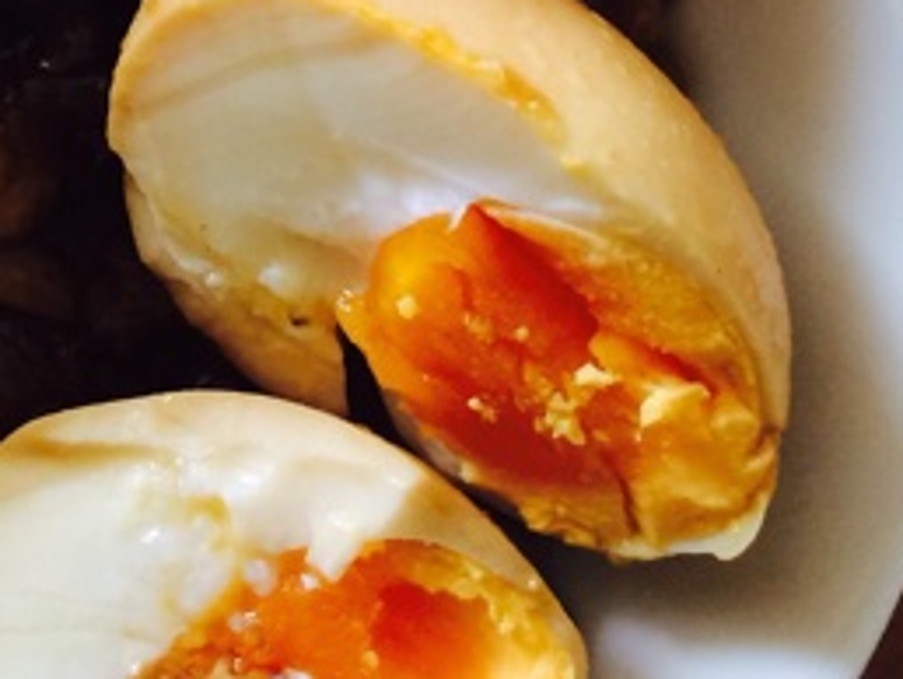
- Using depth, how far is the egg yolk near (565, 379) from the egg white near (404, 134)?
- Somewhere around 2.1 centimeters.
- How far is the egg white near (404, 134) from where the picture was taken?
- The depth is 25.0 centimeters.
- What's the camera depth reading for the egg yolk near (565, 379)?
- Its depth is about 25.4 centimeters.
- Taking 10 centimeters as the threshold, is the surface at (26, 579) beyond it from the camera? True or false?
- True
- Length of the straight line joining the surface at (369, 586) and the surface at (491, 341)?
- That's roughly 1.9 centimeters.
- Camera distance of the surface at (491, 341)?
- About 25.4 centimeters from the camera.
